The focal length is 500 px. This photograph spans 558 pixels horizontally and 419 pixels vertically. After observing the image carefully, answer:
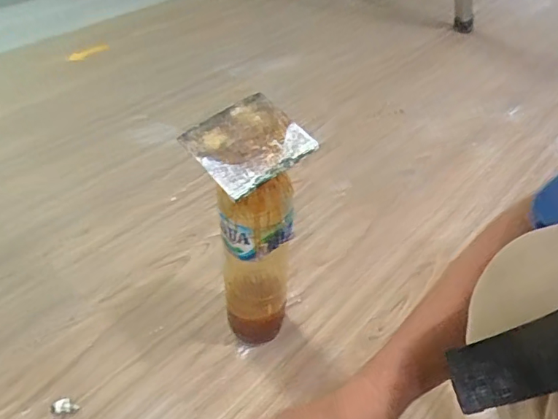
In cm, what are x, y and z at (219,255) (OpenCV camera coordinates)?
(-9.4, 7.3, 79.2)

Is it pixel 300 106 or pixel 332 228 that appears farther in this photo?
pixel 300 106

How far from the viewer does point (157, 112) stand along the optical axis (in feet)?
3.803

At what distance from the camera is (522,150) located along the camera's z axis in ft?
3.418

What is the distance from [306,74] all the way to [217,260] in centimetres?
62.5

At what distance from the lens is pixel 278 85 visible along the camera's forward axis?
1234mm

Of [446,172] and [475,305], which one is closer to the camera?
[475,305]

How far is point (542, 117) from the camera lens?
45.07 inches

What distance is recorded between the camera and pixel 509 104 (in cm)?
119.1

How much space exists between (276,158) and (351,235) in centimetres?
39.5

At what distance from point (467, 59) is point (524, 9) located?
14.31 inches

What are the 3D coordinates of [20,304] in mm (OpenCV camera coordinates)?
(-372, 137, 714)

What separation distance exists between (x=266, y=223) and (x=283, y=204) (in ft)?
0.086

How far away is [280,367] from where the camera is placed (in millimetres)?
658

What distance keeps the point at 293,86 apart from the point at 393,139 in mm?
298

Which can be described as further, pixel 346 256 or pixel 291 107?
pixel 291 107

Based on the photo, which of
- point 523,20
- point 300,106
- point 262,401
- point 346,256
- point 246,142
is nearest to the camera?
point 246,142

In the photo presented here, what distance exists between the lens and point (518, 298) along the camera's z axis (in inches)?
11.11

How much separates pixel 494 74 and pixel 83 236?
43.44 inches

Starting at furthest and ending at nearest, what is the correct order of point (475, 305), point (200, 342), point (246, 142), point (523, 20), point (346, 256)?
1. point (523, 20)
2. point (346, 256)
3. point (200, 342)
4. point (246, 142)
5. point (475, 305)

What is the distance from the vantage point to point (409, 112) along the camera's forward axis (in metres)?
1.133

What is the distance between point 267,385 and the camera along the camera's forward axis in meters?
0.635

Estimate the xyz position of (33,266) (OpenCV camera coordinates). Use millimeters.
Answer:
(-378, 88, 763)
